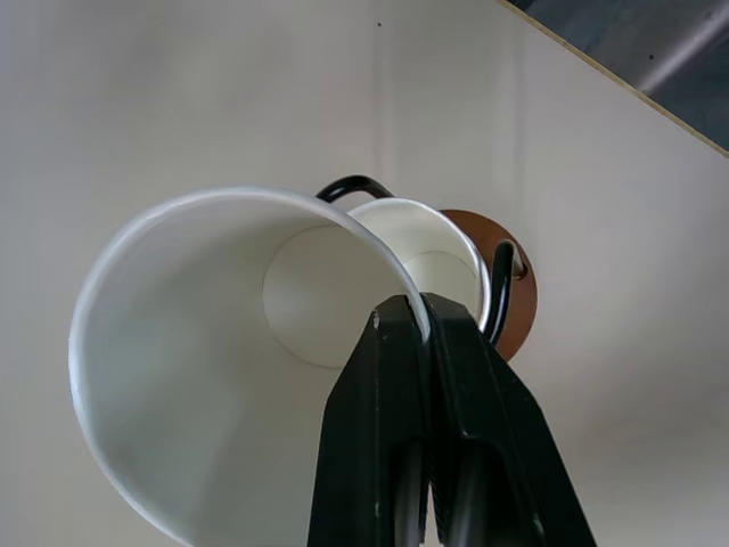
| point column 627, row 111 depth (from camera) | 24.3 cm |
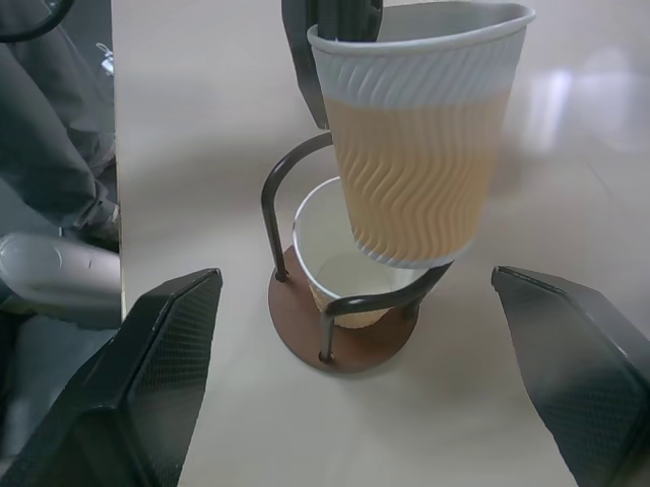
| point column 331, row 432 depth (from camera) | 24.1 cm |
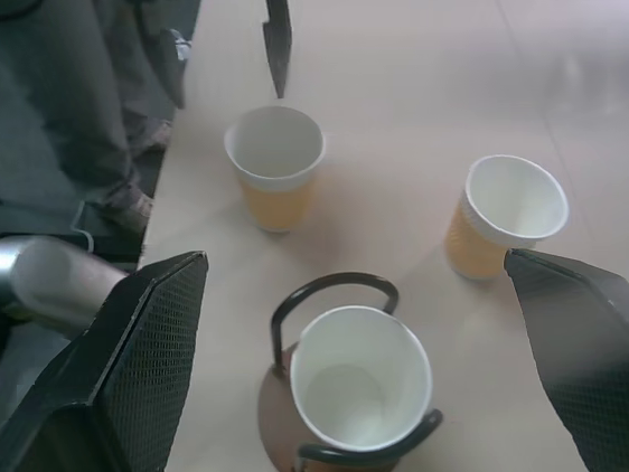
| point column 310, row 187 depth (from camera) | 33.8 cm |
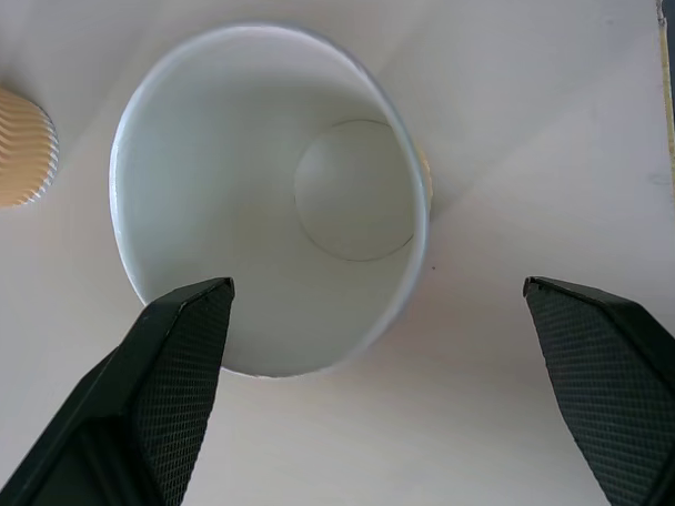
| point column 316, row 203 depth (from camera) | 17.8 cm |
